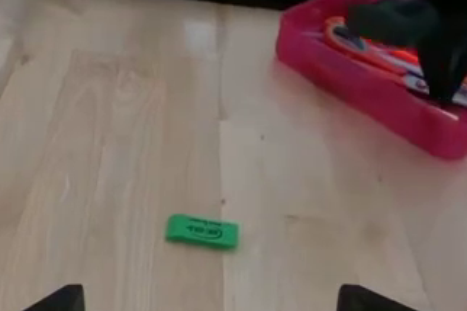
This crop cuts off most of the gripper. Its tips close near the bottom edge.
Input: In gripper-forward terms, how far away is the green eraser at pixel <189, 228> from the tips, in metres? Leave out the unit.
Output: 0.205
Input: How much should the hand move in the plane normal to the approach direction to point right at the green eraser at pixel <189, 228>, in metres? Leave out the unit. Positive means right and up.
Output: 0.006, -0.063
